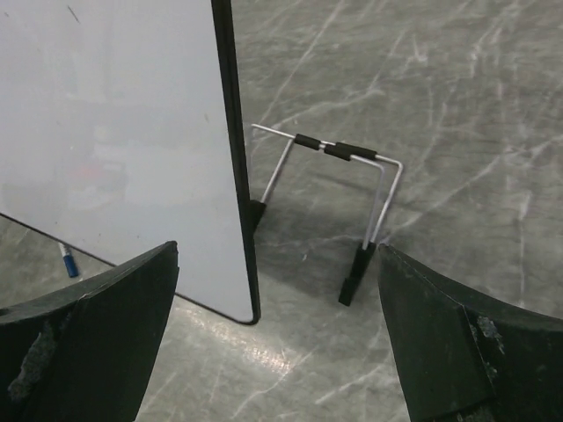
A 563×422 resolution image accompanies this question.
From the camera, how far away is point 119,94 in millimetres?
179

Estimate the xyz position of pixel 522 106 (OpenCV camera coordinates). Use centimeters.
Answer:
(25.4, -11.1, 37.0)

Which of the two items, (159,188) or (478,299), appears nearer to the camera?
(478,299)

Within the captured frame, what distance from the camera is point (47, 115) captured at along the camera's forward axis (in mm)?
222

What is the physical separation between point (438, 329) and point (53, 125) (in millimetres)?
253

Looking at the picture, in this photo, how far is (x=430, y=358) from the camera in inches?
3.66

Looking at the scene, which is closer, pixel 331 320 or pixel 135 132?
pixel 135 132

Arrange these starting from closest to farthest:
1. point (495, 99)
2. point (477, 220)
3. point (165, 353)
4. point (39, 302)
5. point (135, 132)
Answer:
point (39, 302) < point (135, 132) < point (477, 220) < point (495, 99) < point (165, 353)

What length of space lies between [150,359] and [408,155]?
1.171 feet

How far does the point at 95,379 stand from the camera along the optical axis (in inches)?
3.42

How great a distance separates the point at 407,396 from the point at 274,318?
308mm

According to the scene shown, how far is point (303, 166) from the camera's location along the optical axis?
0.448 metres

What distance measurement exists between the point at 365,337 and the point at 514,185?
221mm

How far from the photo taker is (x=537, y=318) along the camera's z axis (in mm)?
74

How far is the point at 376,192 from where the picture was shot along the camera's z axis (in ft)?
1.309

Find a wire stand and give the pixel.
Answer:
(338, 152)

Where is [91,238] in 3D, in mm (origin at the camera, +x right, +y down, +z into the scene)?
(-183, 28, 320)

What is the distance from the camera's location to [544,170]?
34.6 centimetres
